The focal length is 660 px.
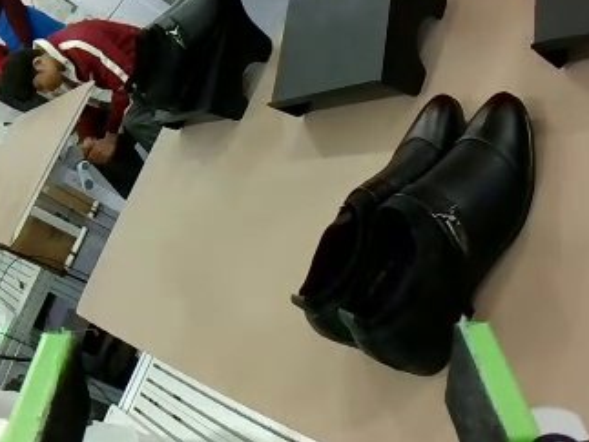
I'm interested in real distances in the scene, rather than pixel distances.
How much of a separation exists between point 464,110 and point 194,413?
645mm

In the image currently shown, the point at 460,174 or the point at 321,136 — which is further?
the point at 321,136

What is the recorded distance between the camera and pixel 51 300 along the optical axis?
209.3cm

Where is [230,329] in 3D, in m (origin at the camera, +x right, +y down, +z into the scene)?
(-0.078, 0.135, 0.812)

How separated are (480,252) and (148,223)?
744mm

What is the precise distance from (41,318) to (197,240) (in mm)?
1312

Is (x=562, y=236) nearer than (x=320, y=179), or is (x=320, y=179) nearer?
(x=562, y=236)

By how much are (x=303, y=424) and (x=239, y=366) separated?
0.481 feet

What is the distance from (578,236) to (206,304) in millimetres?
524

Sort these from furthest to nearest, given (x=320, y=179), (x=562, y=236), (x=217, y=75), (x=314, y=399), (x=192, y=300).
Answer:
(x=217, y=75), (x=192, y=300), (x=320, y=179), (x=314, y=399), (x=562, y=236)

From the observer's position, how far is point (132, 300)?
1.057 metres

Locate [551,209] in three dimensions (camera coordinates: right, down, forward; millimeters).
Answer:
(221, -7, 539)

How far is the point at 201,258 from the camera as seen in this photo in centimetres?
95.1

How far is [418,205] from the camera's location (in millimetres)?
531

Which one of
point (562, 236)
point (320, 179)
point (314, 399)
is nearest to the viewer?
point (562, 236)

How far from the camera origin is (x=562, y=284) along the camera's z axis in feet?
1.633

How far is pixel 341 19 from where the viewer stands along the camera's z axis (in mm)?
786

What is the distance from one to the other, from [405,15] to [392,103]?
0.106 m

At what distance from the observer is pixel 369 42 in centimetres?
73.5

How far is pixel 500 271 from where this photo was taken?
0.554 m

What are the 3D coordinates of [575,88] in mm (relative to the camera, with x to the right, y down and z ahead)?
(262, -118, 569)

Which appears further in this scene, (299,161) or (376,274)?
(299,161)

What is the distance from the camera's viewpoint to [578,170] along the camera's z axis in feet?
1.740
